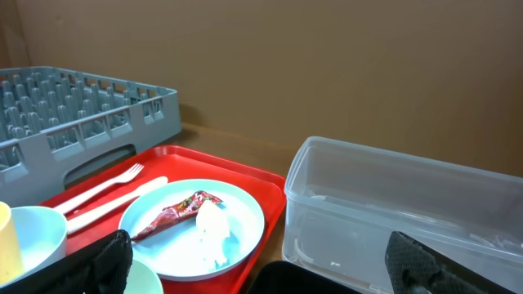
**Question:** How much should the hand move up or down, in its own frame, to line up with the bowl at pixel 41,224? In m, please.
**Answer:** In the gripper frame, the vertical correction needed to align with the bowl at pixel 41,224 is 0.136 m down.

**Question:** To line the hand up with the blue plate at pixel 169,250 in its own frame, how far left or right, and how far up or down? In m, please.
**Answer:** The sideways and vertical offset from the gripper's axis to the blue plate at pixel 169,250 is 0.109 m left and 0.176 m down.

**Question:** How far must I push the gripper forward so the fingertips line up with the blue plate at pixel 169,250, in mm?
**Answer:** Roughly 166 mm.

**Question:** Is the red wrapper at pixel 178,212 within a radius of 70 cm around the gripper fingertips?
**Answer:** Yes.

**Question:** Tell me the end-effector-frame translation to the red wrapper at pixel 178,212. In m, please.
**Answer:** The gripper should go 0.113 m left, 0.166 m down and 0.223 m forward.

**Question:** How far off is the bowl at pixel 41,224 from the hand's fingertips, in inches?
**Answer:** 13.0 in from the fingertips.

